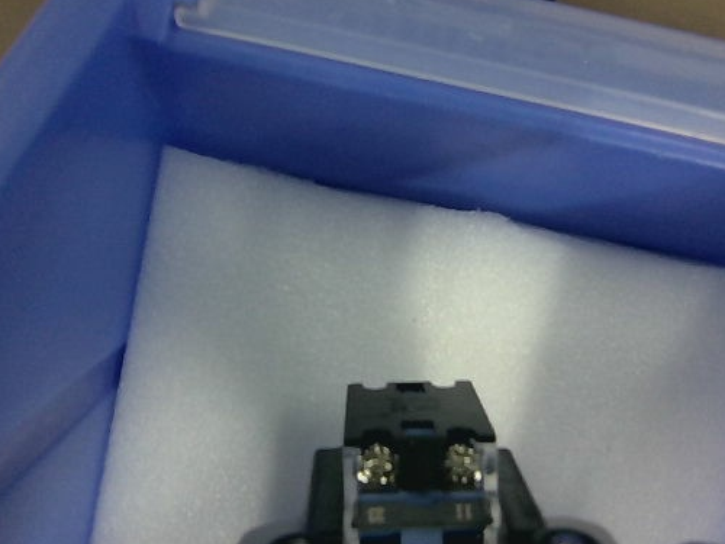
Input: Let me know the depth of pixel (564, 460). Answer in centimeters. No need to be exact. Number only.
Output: 20
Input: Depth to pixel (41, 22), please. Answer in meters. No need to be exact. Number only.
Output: 0.12
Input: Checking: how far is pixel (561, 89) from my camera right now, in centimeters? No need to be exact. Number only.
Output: 14
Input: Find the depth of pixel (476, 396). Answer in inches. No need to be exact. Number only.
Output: 6
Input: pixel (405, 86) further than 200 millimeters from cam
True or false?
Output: false
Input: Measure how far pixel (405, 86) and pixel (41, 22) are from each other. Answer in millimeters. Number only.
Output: 70
